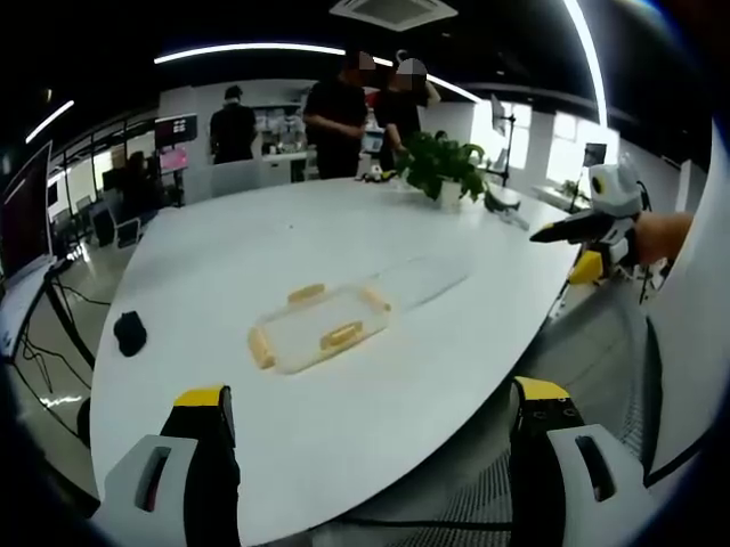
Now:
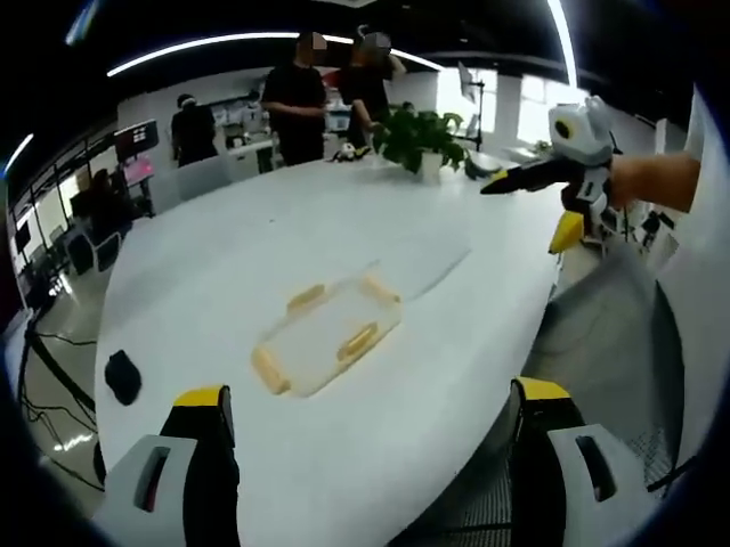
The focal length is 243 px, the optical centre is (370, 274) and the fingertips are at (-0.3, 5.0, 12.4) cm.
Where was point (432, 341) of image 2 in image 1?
[414, 348]
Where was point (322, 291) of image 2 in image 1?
[321, 290]
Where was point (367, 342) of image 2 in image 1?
[352, 337]
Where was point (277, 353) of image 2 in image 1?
[271, 334]
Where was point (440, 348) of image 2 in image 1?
[420, 355]
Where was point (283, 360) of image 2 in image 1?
[274, 341]
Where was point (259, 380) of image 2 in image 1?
[250, 353]
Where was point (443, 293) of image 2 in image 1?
[434, 309]
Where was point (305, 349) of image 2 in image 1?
[296, 335]
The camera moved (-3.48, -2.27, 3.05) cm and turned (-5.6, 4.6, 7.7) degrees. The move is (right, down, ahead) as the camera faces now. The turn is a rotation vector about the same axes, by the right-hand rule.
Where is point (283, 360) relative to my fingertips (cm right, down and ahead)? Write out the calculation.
In image 1: (274, 341)
Lens distortion: small
Corrected for the turn = (274, 341) rotated by (5.6, -4.6, -7.7) degrees = (262, 331)
Parallax in y = 331 - 360 = -29 px
Pixels from centre = 331 - 274 = 57 px
Depth = (focal length * move down - pixels from centre * move ahead) / parallax = (243 * (-2.27) - 57 * 3.05) / (-29) = (-551.61 - 173.85) / (-29) = -725.46 / (-29) = 25.0 cm
Right of the camera: about -9.9 cm
Down from the camera: about 9.7 cm
From the fingertips = (right, down, depth) - fingertips = (-9.9, 9.7, 25.0) - (-0.3, 5.0, 12.4) = (-9.6, 4.7, 12.6) cm
Is that point where the fingertips would close? no
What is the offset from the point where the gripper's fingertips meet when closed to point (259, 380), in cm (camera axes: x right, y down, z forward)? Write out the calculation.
In image 1: (250, 353)
Lens distortion: large, but it has little effect on this depth
Corrected for the turn = (250, 353) rotated by (5.6, -4.6, -7.7) degrees = (239, 347)
Parallax in y = 347 - 380 = -33 px
Pixels from centre = 347 - 274 = 73 px
Depth = (focal length * move down - pixels from centre * move ahead) / parallax = (243 * (-2.27) - 73 * 3.05) / (-33) = (-551.61 - 222.65) / (-33) = -774.26 / (-33) = 23.5 cm
Right of the camera: about -12.6 cm
Down from the camera: about 11.9 cm
From the fingertips = (right, down, depth) - fingertips = (-12.6, 11.9, 23.5) - (-0.3, 5.0, 12.4) = (-12.3, 6.9, 11.1) cm
Is that point where the fingertips would close? no
